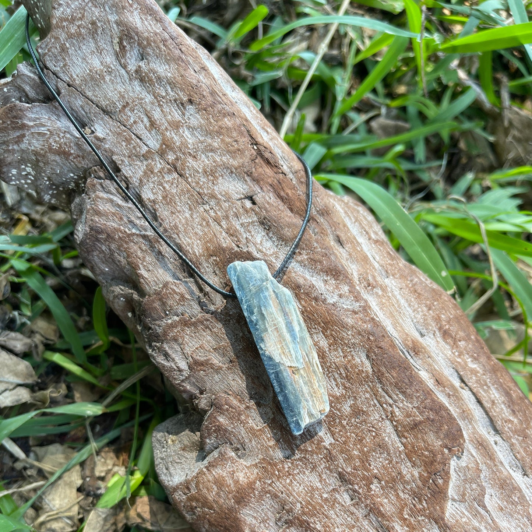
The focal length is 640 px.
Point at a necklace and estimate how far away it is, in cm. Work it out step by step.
Pixel: (255, 305)
Edge pixels: (28, 18), (326, 414)
Span in the image = √((326 - 28)² + (414 - 18)²) = 496 px
True span ≈ 15.4 cm
Distance from the camera = focal length · true span / span in the image = 640 · 15.4 / 496 = 19.9 cm
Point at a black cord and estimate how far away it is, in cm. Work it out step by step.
Pixel: (143, 212)
Edge pixels: (26, 42), (288, 263)
Span in the image = √((288 - 26)² + (263 - 42)²) = 343 px
True span ≈ 11.1 cm
Distance from the camera = focal length · true span / span in the image = 640 · 11.1 / 343 = 20.7 cm
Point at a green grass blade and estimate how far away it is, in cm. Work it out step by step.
Pixel: (331, 21)
Edge pixels: (249, 46), (415, 34)
Span in the image = √((415 - 249)² + (46 - 34)²) = 166 px
True span ≈ 6.8 cm
Distance from the camera = focal length · true span / span in the image = 640 · 6.8 / 166 = 26.2 cm
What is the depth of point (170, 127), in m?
0.211
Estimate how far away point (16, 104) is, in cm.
20.6
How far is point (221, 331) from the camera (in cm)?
20.7
